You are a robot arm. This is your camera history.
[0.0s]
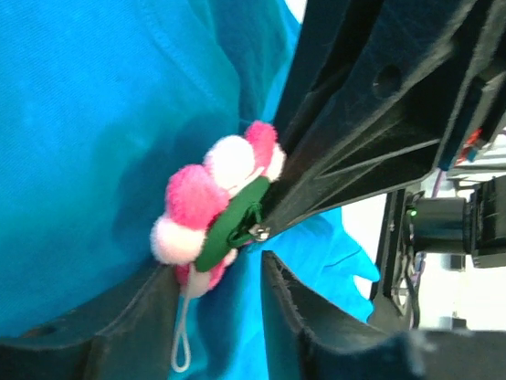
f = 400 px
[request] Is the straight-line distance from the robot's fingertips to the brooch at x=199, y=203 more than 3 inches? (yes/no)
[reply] No
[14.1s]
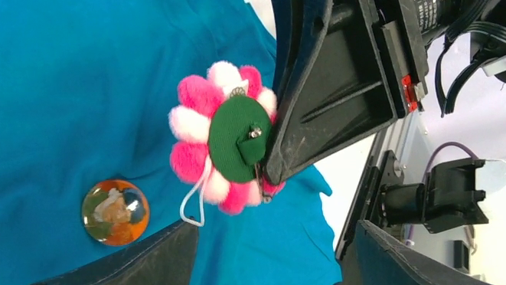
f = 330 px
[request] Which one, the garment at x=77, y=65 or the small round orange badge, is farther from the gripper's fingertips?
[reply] The garment
